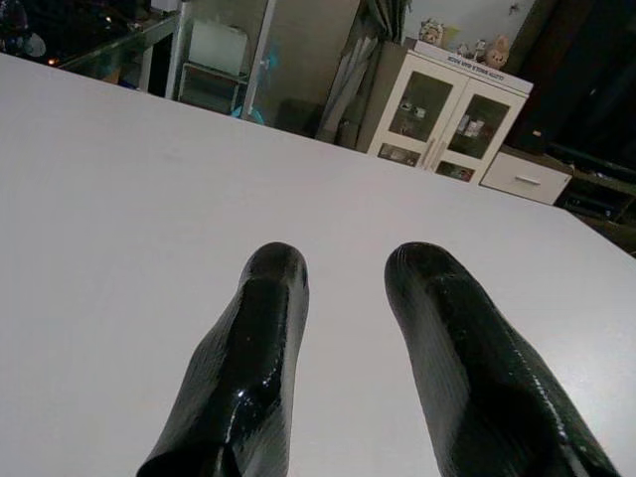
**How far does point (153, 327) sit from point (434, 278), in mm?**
173 mm.

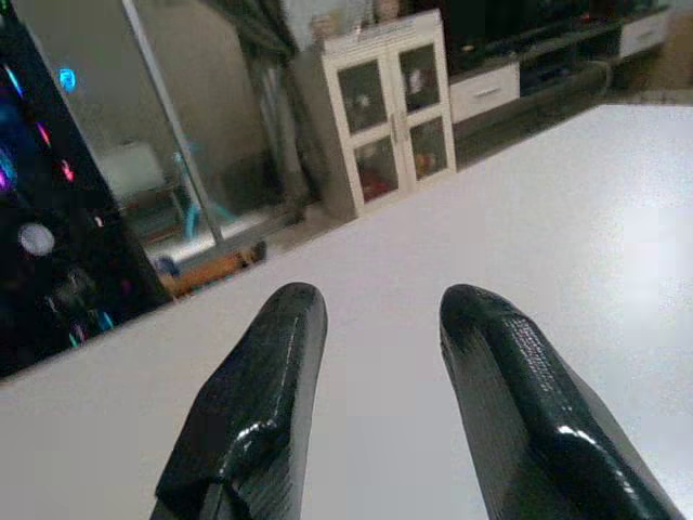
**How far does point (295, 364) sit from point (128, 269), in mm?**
870 mm.

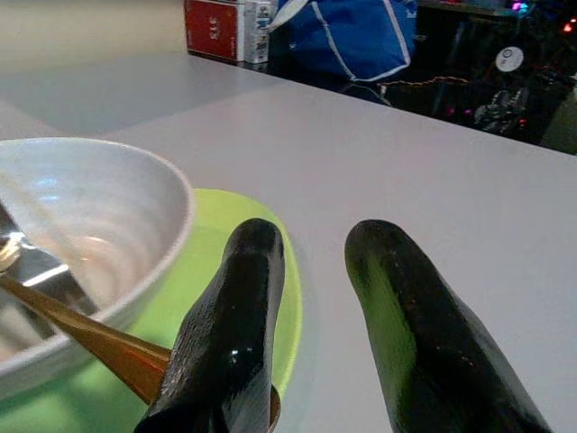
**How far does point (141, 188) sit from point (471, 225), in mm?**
251 mm.

